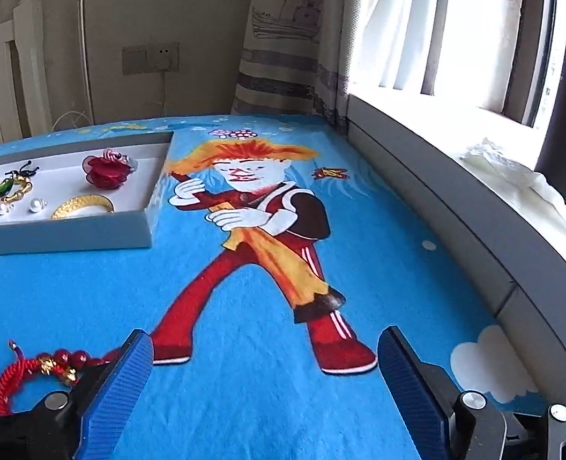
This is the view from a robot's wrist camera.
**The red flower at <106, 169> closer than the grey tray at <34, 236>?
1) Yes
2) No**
2

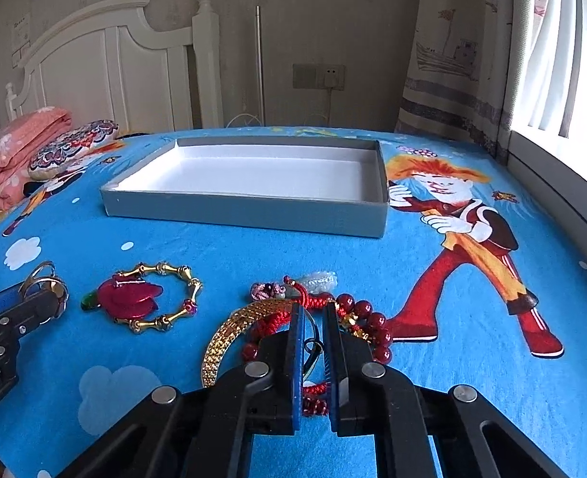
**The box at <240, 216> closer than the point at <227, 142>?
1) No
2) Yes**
2

